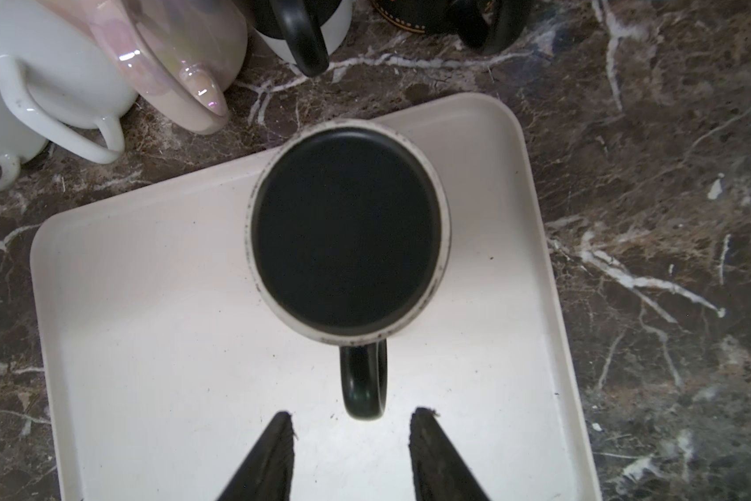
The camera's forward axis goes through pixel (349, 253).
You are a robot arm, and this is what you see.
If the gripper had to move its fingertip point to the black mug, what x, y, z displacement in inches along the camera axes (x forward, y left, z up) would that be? (0.7, 0.0, 2.4)
